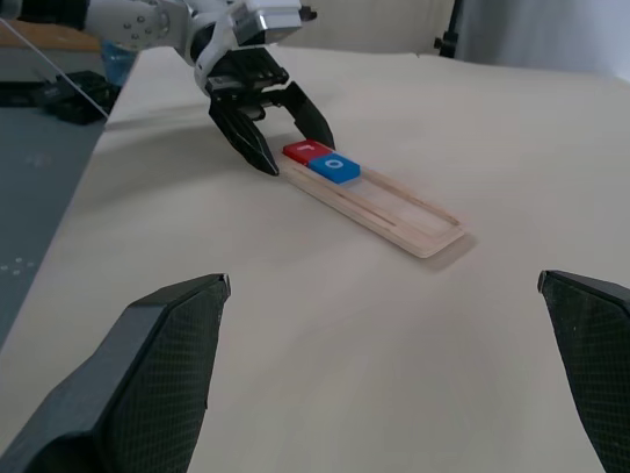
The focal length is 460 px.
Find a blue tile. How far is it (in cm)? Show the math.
Pixel: (331, 166)
Edges: (316, 158), (355, 177)
Size in pixels = √((355 - 316)² + (177 - 158)²) = 43 px
True size ≈ 3.5 cm
Depth = focal length × true size / size in pixels = 460 × 3.5 / 43 = 37.4 cm
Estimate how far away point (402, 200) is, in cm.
35.4
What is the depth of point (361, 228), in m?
0.32
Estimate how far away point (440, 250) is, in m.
0.31
